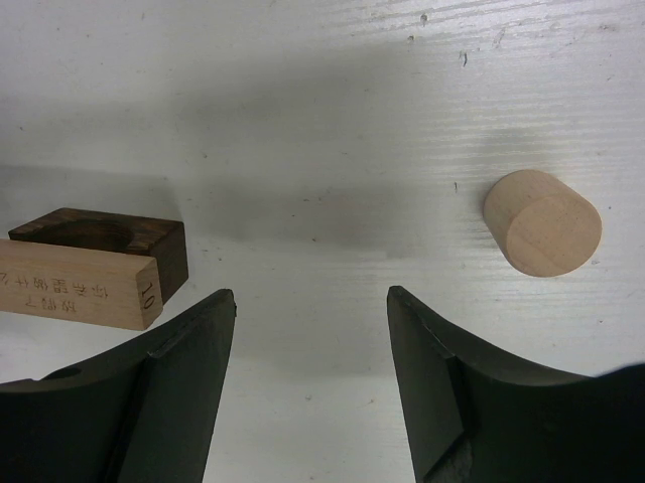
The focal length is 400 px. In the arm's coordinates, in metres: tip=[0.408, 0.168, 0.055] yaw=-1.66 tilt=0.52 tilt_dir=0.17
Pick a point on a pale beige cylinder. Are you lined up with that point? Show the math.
Pale beige cylinder: pixel (545, 226)
Spot straight below the gripper: (321, 268)
Error right in the image ~ 0.076 m
Error up in the image ~ 0.031 m
Image right, in the arm's axes = (cos(yaw), sin(yaw)) = (cos(-1.66), sin(-1.66)) = (-0.089, -0.996)
Image up, in the arm's axes = (-sin(yaw), cos(yaw)) = (0.996, -0.089)
Move = error right * image right + error up * image up = 0.076 * (-0.089, -0.996) + 0.031 * (0.996, -0.089) = (0.024, -0.078) m
Target = tip + move = (0.408, 0.168) + (0.024, -0.078) = (0.432, 0.090) m
Distance to move = sqrt(0.024**2 + (-0.078)**2) = 0.082 m
Lined up (within 0.02 m)? 0.082 >= 0.02, so no
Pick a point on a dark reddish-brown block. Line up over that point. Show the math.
Dark reddish-brown block: pixel (95, 230)
Spot straight below the gripper: (321, 268)
Error right in the image ~ -0.092 m
Error up in the image ~ 0.019 m
Image right, in the arm's axes = (cos(yaw), sin(yaw)) = (cos(-1.66), sin(-1.66)) = (-0.089, -0.996)
Image up, in the arm's axes = (-sin(yaw), cos(yaw)) = (0.996, -0.089)
Move = error right * image right + error up * image up = -0.092 * (-0.089, -0.996) + 0.019 * (0.996, -0.089) = (0.027, 0.090) m
Target = tip + move = (0.408, 0.168) + (0.027, 0.090) = (0.435, 0.258) m
Distance to move = sqrt(0.027**2 + 0.090**2) = 0.094 m
Lined up before the move (within 0.02 m)? 0.094 >= 0.02, so no
